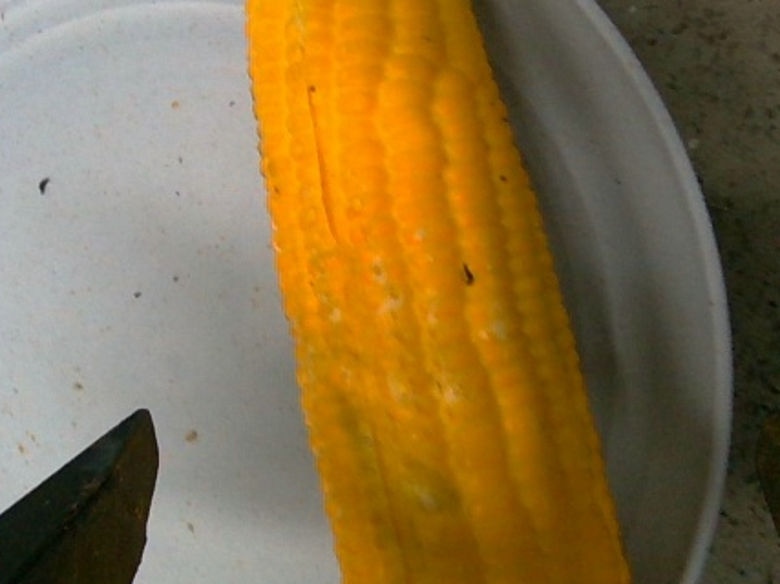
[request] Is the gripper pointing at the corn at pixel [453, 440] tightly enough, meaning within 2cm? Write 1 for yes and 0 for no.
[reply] 1
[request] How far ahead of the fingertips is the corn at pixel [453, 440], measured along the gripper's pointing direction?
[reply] 0.6cm.
